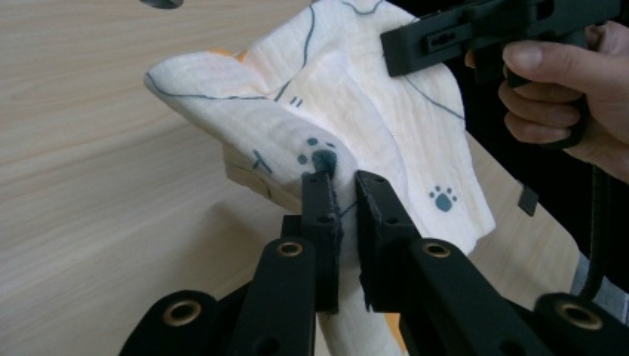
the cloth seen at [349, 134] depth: 5.1 inches.
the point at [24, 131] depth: 8.4 inches.
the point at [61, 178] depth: 8.2 inches.
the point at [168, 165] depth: 9.5 inches.
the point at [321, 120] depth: 5.2 inches.
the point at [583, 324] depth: 2.0 inches.
